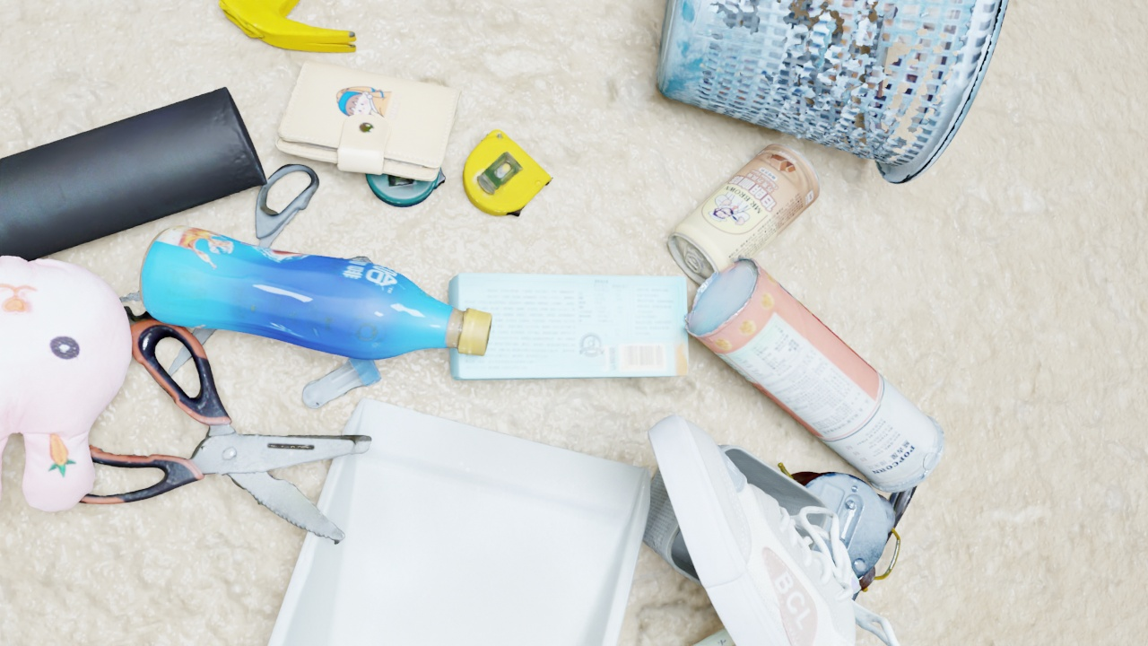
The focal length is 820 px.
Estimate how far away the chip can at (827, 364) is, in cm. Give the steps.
Edges: (705, 281), (927, 476)
True size across the line of sight: about 21.9 cm
Size in pixels = sqrt((927 - 705)^2 + (476 - 281)^2) = 295 px
Depth = focal length * true size / size in pixels = 820 * 21.9 / 295 = 60.9 cm
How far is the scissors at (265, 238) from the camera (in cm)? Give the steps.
Edges: (130, 304), (300, 164)
True size across the line of sight: about 15.5 cm
Size in pixels = sqrt((300 - 130)^2 + (304 - 164)^2) = 220 px
Depth = focal length * true size / size in pixels = 820 * 15.5 / 220 = 57.8 cm
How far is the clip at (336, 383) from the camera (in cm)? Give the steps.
Edges: (302, 397), (376, 365)
True size across the line of sight: about 5.7 cm
Size in pixels = sqrt((376 - 302)^2 + (397 - 365)^2) = 81 px
Depth = focal length * true size / size in pixels = 820 * 5.7 / 81 = 57.7 cm
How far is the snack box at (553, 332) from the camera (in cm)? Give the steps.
Edges: (448, 302), (687, 302)
True size across the line of sight: about 17.6 cm
Size in pixels = 687 - 448 = 239 px
Depth = focal length * true size / size in pixels = 820 * 17.6 / 239 = 60.4 cm
